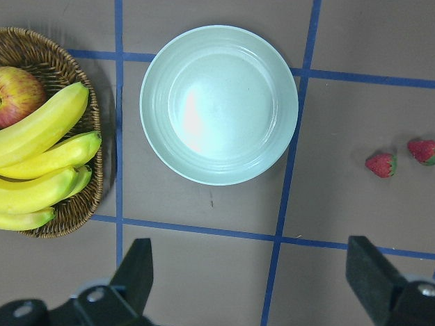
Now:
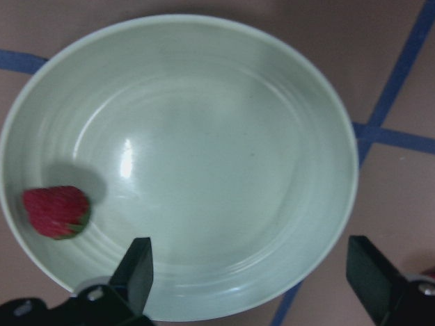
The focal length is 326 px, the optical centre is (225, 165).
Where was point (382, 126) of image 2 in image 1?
[310, 68]
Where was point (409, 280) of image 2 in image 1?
on the gripper
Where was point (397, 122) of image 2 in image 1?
[317, 65]
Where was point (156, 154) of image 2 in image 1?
[205, 94]
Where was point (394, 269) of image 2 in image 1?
on the gripper
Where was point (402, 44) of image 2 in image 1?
[308, 28]
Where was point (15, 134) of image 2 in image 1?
[149, 85]
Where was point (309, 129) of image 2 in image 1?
[272, 71]
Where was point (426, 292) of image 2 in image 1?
on the gripper
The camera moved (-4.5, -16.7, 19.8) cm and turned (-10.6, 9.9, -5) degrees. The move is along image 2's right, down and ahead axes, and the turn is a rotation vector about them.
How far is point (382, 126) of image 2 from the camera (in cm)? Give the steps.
Match in image 1: (310, 68)
Lens distortion: small
Corrected for the turn = (310, 68) rotated by (10.6, -9.9, 5) degrees = (267, 8)
Disparity in y = 8 - 126 = -118 px
Pixels from centre = 8 - 165 = -157 px
Depth = (focal length * move down - pixels from centre * move ahead) / disparity = (326 * (-16.7) - (-157) * 19.8) / (-118) = (-5444.2 - (-3108.6)) / (-118) = -2335.6 / (-118) = 19.8 cm
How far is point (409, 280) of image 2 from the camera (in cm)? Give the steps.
Match in image 1: it moves with the camera, so can't triangulate
Depth by eye ~ 10.3 cm
